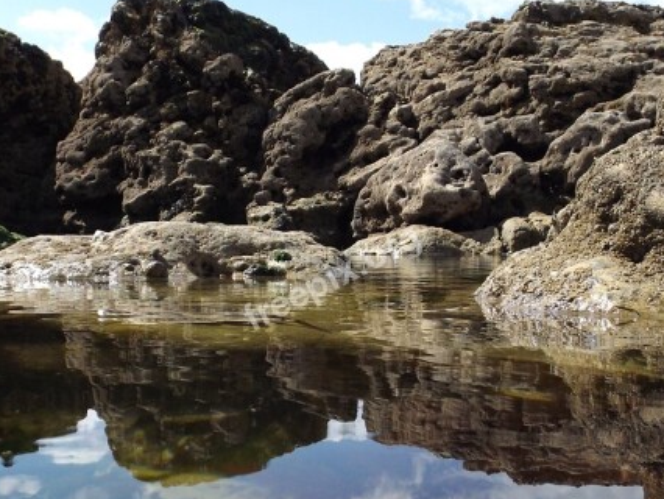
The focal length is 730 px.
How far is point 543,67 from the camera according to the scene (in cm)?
3465

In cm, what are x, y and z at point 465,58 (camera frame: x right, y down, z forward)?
(732, -1032, 4085)

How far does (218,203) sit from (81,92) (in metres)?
12.3

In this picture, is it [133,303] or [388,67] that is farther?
[388,67]

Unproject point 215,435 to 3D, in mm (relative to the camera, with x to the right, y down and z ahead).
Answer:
(-494, 795, 3058)

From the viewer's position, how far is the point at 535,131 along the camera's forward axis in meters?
32.0

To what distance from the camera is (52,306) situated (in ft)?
27.2

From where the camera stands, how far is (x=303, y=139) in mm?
37042

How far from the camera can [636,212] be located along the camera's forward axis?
743 cm

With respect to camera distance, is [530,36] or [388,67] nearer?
[530,36]

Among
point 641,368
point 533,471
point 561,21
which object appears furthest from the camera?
point 561,21

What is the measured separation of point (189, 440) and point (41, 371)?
185 cm

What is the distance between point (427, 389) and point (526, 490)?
5.03ft

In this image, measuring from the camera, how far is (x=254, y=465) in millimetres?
2705

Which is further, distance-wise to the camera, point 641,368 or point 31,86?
point 31,86

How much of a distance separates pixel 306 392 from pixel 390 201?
2619 cm

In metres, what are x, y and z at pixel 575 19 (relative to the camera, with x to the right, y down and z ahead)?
(13.86, -12.91, 42.30)

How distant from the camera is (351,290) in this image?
10.6 m

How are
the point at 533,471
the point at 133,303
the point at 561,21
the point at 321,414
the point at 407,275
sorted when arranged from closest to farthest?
the point at 533,471 → the point at 321,414 → the point at 133,303 → the point at 407,275 → the point at 561,21

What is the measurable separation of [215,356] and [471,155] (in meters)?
28.0

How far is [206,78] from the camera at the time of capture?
130ft

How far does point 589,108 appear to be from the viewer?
106 ft

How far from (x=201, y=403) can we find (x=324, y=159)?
34.6 metres
